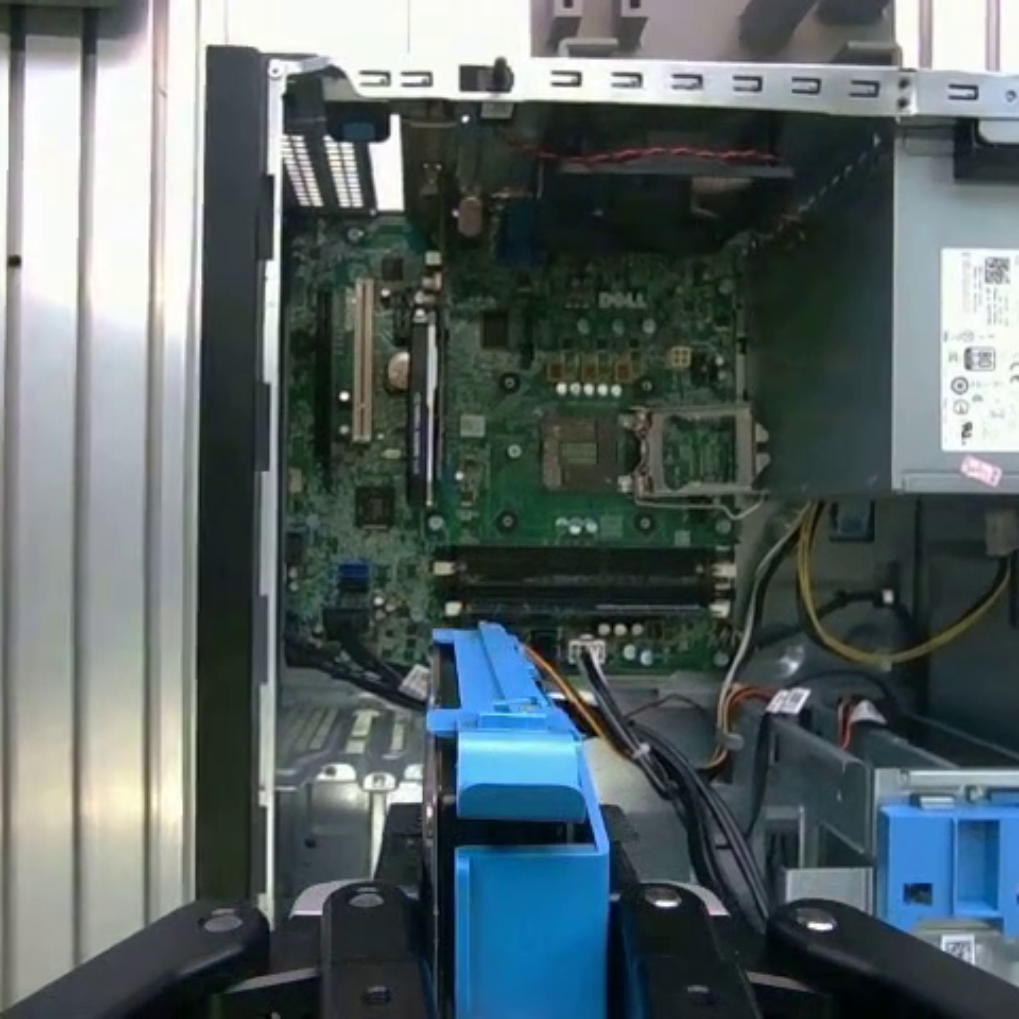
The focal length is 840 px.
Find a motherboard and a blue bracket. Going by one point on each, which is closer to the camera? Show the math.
Motherboard: at (523, 440), depth: about 45.9 cm
Blue bracket: at (531, 875), depth: about 11.7 cm
Comparison: 11.7 < 45.9
Closer: blue bracket
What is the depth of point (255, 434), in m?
0.301
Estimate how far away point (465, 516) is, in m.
0.458
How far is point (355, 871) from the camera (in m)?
0.475
